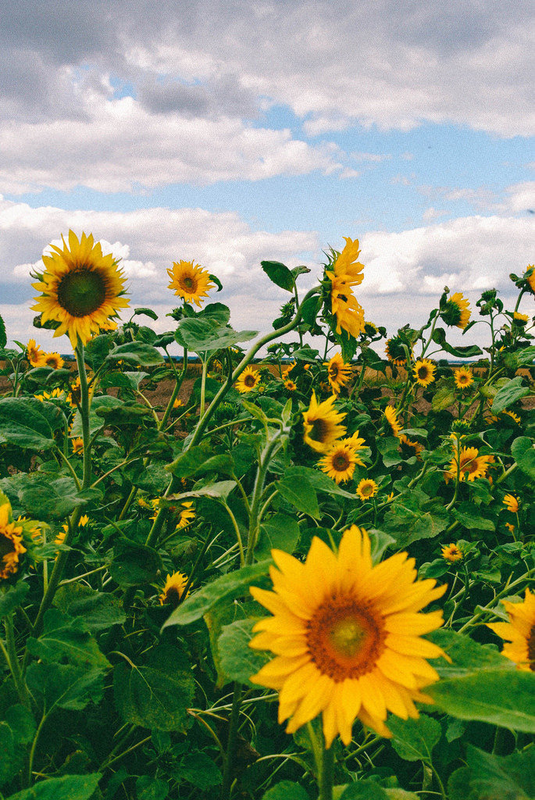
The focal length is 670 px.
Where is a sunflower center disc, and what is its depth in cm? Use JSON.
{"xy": [81, 292], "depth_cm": 122.6}
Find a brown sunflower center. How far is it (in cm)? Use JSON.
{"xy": [344, 638], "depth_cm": 66.4}
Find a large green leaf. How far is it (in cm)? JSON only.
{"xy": [218, 593], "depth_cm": 66.7}
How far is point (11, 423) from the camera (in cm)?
119.8
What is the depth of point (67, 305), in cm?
121.4
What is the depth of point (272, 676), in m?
0.62
